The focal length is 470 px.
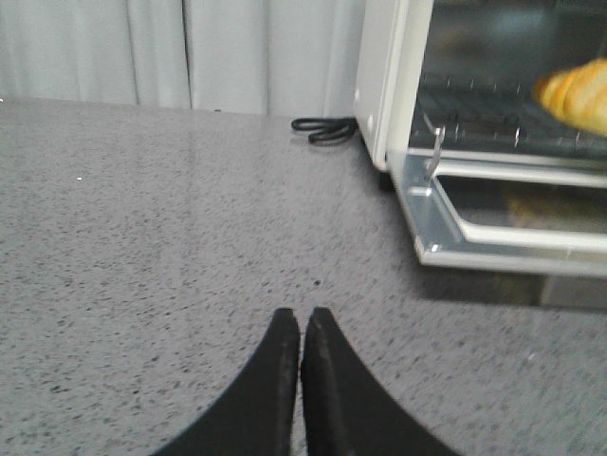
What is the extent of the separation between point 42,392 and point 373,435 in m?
0.184

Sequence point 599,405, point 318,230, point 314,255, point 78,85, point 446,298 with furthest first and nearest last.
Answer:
point 78,85
point 318,230
point 314,255
point 446,298
point 599,405

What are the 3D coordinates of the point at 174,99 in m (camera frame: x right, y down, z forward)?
(-0.178, -0.151, 0.646)

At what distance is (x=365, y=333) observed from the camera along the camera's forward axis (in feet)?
0.796

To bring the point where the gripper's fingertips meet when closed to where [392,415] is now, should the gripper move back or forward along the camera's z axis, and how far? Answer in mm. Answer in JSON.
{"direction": "back", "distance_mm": 46}

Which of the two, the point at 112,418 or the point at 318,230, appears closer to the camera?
the point at 112,418

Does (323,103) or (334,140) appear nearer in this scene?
(334,140)

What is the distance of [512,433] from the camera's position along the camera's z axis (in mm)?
192

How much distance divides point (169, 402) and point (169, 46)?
52.7 centimetres

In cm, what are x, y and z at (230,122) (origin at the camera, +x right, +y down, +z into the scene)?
(-9.4, -11.2, 60.2)

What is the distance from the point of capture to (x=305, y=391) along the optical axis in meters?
0.097

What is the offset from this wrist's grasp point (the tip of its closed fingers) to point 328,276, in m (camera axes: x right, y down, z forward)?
(0.016, 0.009, 0.172)

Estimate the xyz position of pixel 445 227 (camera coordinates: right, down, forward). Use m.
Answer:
(0.084, 0.011, 0.278)

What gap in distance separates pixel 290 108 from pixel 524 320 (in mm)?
475

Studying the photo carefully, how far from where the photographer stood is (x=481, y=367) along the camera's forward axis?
226mm

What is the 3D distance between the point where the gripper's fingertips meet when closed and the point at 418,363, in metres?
0.130

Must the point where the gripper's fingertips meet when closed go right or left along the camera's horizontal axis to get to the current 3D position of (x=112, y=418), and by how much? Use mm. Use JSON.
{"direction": "left", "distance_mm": 76}

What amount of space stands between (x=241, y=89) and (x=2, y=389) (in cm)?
50.9

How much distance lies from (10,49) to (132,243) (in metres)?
0.478

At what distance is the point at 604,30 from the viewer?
20.36 inches

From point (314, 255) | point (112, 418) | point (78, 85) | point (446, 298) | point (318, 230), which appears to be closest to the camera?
point (112, 418)

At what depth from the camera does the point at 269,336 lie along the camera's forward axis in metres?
0.095

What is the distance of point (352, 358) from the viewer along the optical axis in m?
0.088

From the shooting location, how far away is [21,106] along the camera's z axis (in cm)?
59.5

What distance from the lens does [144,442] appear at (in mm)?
179

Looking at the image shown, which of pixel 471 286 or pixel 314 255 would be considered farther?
pixel 314 255

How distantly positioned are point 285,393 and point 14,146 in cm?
49.0
